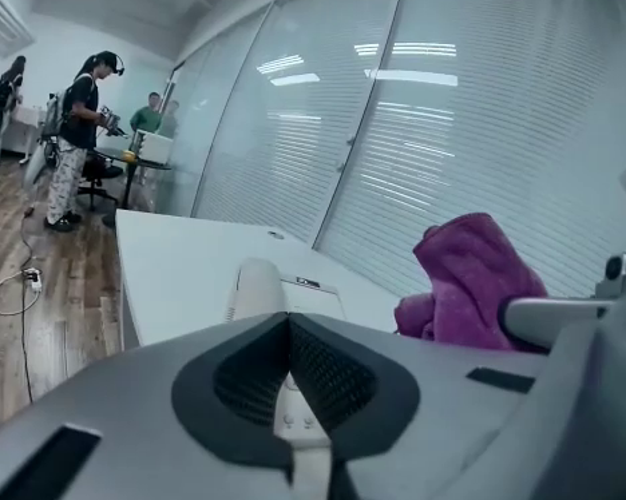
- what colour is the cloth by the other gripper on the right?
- The cloth is purple.
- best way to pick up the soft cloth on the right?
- Pinch a raised fold and lift.
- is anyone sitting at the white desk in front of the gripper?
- No, nobody's sitting there.
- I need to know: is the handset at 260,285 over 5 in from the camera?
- Yep.
